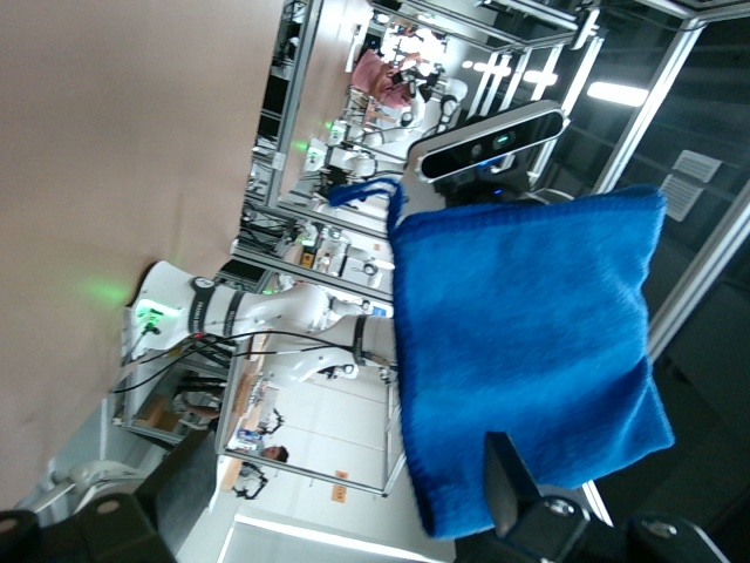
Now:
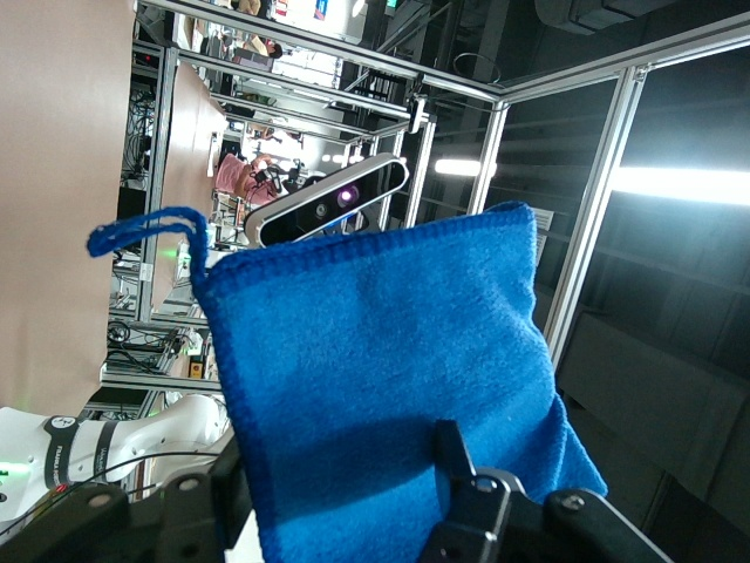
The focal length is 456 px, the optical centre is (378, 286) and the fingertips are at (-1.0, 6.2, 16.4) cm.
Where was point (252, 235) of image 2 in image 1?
[413, 163]
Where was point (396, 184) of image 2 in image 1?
[552, 134]
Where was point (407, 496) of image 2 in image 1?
[504, 407]
